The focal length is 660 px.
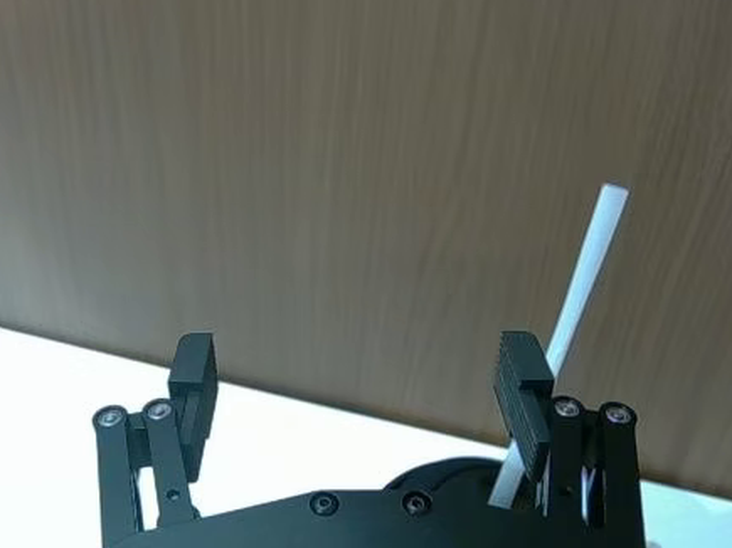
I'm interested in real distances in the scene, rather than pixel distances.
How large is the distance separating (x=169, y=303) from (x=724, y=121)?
31.4 centimetres

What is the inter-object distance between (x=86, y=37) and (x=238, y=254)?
0.14 metres

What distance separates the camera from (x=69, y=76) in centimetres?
34.6

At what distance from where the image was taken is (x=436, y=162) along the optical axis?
32.3 centimetres

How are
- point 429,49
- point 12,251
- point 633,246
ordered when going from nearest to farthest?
1. point 429,49
2. point 633,246
3. point 12,251

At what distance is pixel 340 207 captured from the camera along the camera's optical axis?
0.35m

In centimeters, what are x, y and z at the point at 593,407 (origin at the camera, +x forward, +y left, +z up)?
(37.0, -12.3, -7.3)

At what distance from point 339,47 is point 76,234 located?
0.21 m

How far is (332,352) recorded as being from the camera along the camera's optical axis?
15.72 inches

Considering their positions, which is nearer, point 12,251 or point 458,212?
point 458,212

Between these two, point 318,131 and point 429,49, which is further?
point 318,131

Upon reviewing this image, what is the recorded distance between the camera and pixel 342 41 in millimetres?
305

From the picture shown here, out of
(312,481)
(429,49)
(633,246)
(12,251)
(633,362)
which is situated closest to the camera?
(429,49)

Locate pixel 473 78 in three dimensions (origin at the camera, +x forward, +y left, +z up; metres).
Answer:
(0.300, -0.048, 0.088)

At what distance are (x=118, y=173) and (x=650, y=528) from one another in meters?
0.36

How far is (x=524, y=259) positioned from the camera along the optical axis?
0.34 m

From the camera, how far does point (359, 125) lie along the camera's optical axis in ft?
1.06

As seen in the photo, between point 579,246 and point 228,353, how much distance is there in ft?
0.73

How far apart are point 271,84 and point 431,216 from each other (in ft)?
0.34

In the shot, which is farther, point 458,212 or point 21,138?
point 21,138

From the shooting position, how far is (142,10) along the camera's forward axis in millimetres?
319

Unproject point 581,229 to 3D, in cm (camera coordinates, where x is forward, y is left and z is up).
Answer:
(32.4, -10.2, 2.1)

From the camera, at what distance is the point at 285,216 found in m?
0.36
